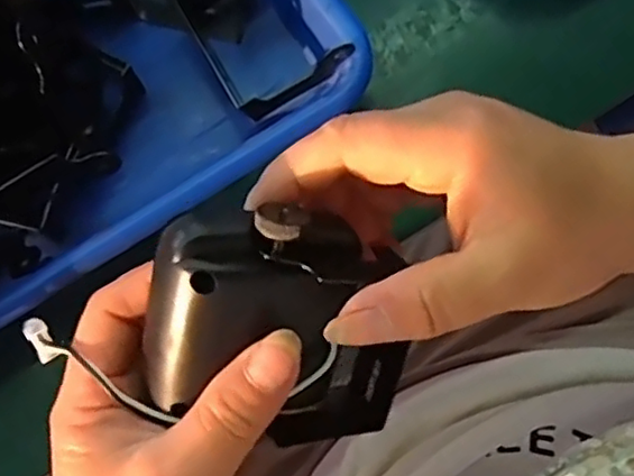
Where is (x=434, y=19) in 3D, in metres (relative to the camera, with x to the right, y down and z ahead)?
(0.055, -0.102, 0.330)

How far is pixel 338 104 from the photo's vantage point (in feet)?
0.96

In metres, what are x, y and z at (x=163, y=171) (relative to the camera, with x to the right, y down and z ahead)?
(-0.069, -0.030, 0.308)

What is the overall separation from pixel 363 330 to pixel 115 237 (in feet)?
0.40

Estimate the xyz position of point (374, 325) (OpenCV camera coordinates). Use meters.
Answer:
(0.016, 0.025, 0.203)

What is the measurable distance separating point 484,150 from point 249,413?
10.1cm

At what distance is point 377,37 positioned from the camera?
1.072 ft

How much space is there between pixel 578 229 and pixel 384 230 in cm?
7.0

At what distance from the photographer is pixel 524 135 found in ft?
0.67

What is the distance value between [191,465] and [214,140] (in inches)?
6.23

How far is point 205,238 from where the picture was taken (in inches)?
7.99

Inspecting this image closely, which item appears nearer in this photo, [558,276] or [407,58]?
[558,276]

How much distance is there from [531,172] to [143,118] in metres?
0.18

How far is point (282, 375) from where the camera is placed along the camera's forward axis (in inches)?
8.06

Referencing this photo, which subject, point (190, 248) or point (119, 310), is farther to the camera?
point (119, 310)

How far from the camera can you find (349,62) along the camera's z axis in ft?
0.96

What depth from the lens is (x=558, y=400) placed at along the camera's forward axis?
1.140ft

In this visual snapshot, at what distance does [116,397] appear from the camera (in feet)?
0.70

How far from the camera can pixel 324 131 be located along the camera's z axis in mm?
210

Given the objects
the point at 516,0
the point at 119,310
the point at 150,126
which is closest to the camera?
the point at 119,310

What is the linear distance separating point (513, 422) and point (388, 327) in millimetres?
186

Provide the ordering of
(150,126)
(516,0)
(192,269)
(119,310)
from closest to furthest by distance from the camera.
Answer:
(192,269) < (119,310) < (150,126) < (516,0)

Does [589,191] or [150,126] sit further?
[150,126]
